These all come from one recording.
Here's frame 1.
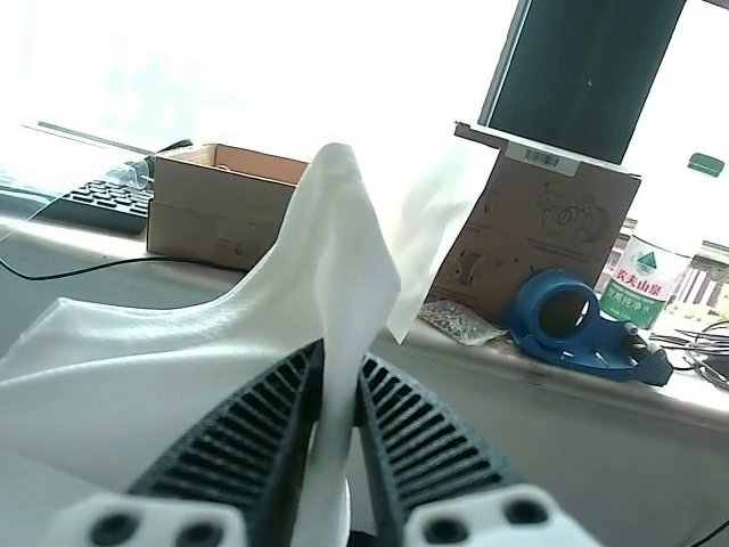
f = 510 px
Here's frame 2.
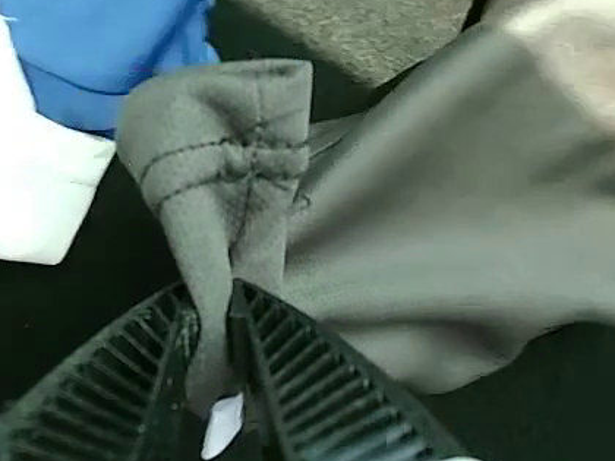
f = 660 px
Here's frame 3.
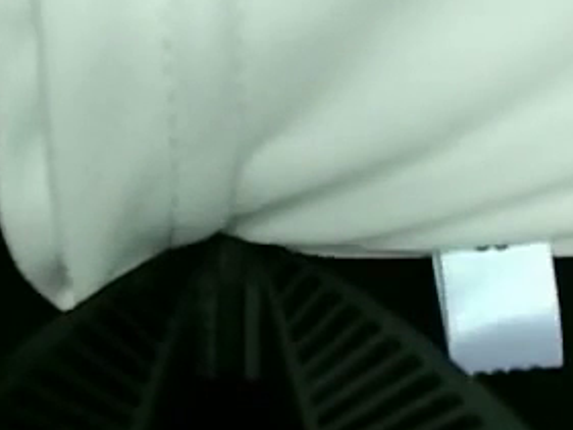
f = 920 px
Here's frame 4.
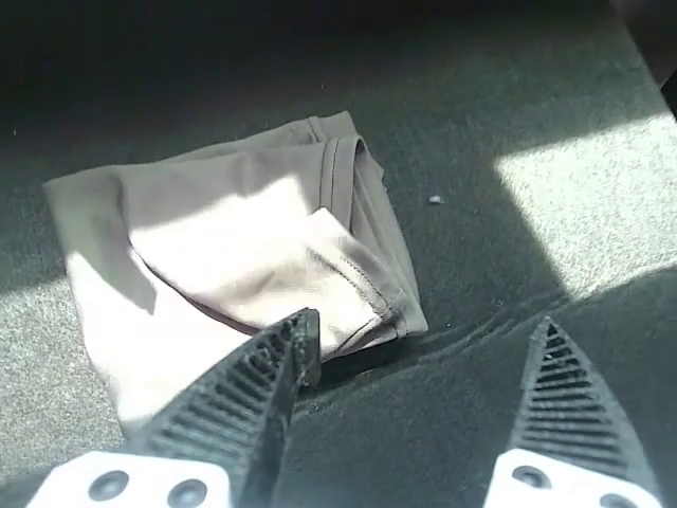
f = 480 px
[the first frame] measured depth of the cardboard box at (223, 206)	0.440m
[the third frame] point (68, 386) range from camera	0.111m
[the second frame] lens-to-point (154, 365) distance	0.109m
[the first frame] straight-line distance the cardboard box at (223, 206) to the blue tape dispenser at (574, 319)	0.334m
